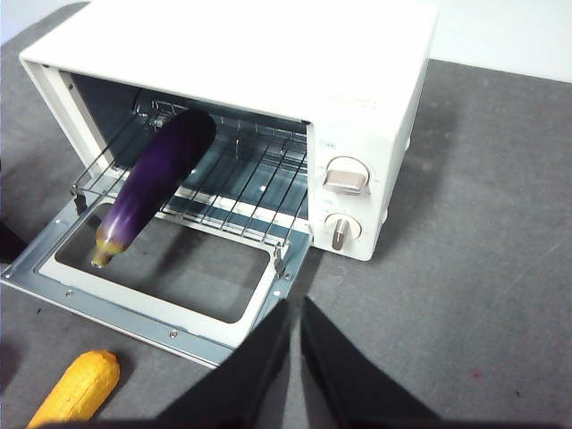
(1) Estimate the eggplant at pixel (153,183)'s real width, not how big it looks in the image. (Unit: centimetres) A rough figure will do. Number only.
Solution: 5
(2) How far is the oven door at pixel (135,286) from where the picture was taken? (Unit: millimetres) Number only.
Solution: 452
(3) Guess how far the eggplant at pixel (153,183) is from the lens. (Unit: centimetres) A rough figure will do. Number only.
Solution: 42
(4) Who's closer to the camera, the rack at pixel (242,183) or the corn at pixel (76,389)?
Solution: corn
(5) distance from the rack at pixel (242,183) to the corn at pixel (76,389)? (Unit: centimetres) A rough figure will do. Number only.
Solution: 29
